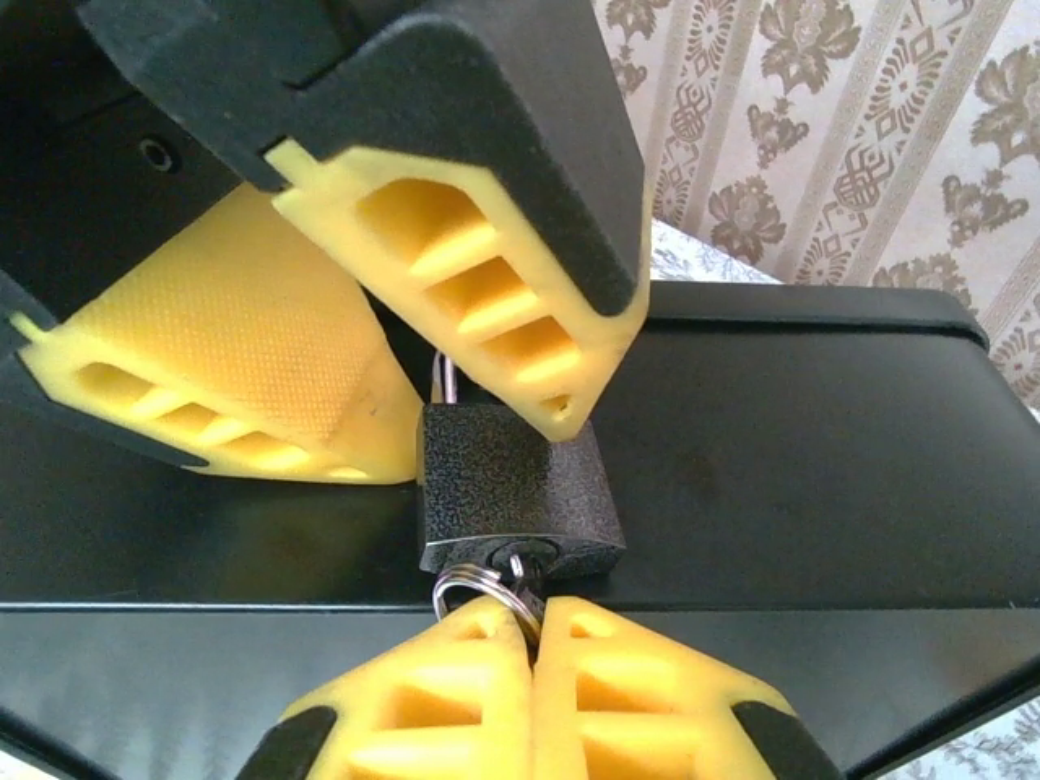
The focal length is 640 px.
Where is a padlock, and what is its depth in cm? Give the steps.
Position in the image: (504, 491)
Endpoints: (419, 463), (606, 472)
Span in pixels = √((606 - 419)² + (472 - 463)²) = 187 px
Physical span ≈ 3.1 cm
Distance = focal length × physical span / span in pixels = 640 × 3.1 / 187 = 10.6 cm
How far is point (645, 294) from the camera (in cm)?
7.4
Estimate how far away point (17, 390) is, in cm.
8.4
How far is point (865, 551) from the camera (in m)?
0.112
